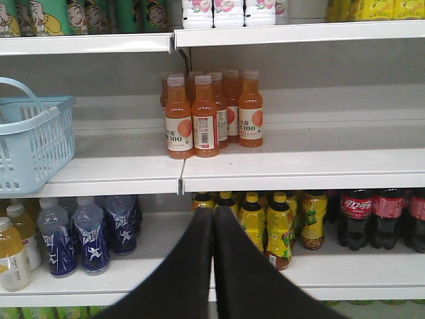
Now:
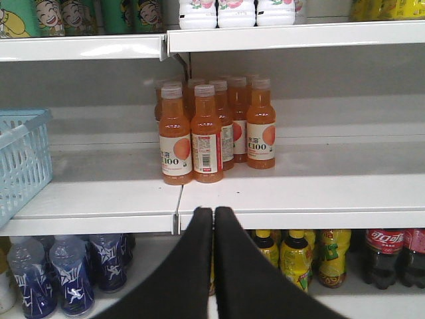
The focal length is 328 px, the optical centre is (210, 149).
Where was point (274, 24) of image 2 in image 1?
[259, 24]
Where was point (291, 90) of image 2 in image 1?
[278, 81]
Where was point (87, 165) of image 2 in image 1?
[103, 145]
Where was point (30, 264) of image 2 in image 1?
[56, 226]
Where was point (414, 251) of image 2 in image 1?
[381, 217]
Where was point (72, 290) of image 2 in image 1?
[92, 249]
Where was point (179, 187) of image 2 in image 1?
[182, 160]
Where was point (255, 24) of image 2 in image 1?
[244, 25]
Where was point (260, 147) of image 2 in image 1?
[250, 128]
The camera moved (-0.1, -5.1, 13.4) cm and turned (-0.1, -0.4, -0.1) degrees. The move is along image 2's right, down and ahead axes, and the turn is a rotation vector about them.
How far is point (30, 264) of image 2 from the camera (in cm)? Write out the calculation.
Match in image 1: (56, 226)
Lens distortion: small
Corrected for the turn = (56, 226) rotated by (0.1, 0.4, 0.1) degrees = (59, 225)
Shift in y = 225 - 264 = -39 px
Pixels from centre = 225 - 149 = 76 px
Depth = (focal length * move down - pixels from centre * move ahead) / shift = (328 * (-5.1) - 76 * 13.4) / (-39) = (-1672.8 - 1018.4) / (-39) = -2691.2 / (-39) = 69.0 cm
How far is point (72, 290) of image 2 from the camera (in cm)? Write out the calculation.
Match in image 1: (92, 249)
Lens distortion: small
Corrected for the turn = (92, 249) rotated by (0.1, 0.4, 0.1) degrees = (94, 248)
Shift in y = 248 - 290 = -42 px
Pixels from centre = 248 - 149 = 99 px
Depth = (focal length * move down - pixels from centre * move ahead) / shift = (328 * (-5.1) - 99 * 13.4) / (-42) = (-1672.8 - 1326.6) / (-42) = -2999.4 / (-42) = 71.4 cm
